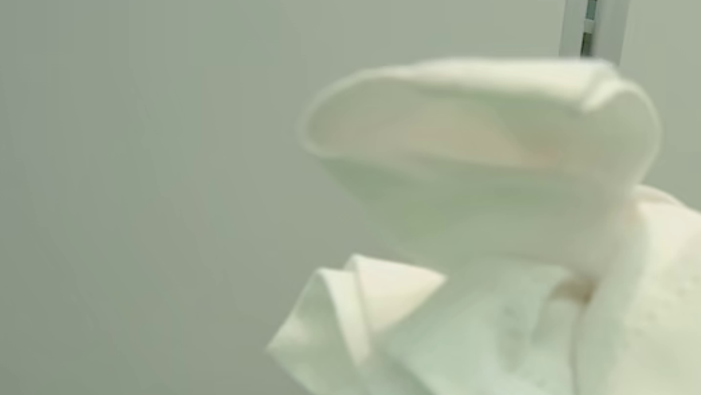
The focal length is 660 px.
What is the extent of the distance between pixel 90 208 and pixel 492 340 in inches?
26.22

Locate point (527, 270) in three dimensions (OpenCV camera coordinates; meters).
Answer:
(0.020, 0.008, 0.074)

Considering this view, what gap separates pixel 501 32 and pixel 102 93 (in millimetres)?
397

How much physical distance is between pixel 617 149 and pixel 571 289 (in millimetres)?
17

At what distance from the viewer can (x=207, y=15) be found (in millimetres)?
677

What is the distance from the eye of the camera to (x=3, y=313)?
68.5 cm

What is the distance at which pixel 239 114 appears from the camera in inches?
27.46

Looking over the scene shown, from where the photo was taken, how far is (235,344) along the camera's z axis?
29.02 inches

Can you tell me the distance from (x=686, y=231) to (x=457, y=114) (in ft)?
0.099

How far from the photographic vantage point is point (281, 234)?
2.386 feet

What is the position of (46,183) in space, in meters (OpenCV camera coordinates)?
(-0.261, -0.010, 0.674)

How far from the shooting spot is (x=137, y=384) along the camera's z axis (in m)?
0.723

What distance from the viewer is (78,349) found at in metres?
0.704

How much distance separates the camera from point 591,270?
7.3 cm

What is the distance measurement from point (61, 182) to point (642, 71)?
63.5 cm

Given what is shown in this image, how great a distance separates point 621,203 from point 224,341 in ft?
2.279

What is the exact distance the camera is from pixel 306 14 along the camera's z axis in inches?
27.35

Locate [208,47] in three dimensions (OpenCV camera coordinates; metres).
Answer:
(-0.123, -0.137, 0.682)
